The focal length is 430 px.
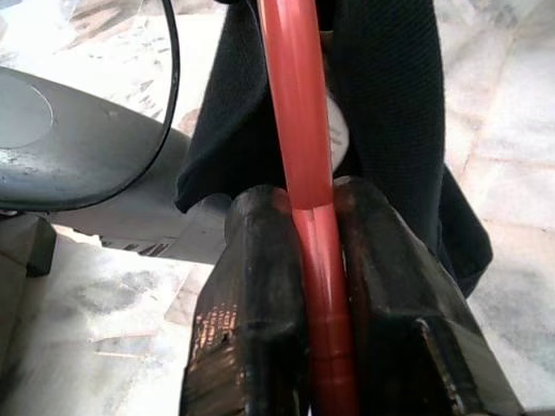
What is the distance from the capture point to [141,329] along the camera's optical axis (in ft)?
2.95

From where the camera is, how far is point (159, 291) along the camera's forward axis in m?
0.93

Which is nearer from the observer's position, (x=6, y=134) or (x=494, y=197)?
(x=6, y=134)

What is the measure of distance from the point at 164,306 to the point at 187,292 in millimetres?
58

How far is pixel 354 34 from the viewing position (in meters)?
0.10

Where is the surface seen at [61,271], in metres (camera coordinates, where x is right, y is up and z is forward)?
(-0.516, -0.151, 1.030)

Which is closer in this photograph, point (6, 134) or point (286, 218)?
point (286, 218)

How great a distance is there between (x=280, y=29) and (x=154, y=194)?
0.23 metres

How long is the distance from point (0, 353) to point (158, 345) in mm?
322

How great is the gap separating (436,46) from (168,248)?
10.18 inches

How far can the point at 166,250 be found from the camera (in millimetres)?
326

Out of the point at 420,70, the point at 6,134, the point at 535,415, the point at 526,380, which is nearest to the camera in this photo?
the point at 535,415

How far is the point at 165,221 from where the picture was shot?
0.974ft

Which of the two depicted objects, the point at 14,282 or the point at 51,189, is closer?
the point at 51,189

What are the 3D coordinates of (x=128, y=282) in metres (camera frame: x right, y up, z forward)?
(-0.332, -0.167, 0.961)

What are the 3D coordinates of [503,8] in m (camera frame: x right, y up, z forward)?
(0.637, 0.564, 1.222)

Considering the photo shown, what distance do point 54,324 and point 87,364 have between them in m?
0.14

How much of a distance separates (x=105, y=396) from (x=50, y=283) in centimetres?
31.9

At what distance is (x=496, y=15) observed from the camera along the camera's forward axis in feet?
3.98

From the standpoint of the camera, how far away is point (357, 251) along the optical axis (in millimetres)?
70

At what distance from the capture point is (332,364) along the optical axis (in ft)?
0.23

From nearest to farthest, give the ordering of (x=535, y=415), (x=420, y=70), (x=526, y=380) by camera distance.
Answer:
1. (x=535, y=415)
2. (x=420, y=70)
3. (x=526, y=380)

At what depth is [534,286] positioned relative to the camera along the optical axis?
0.78 meters
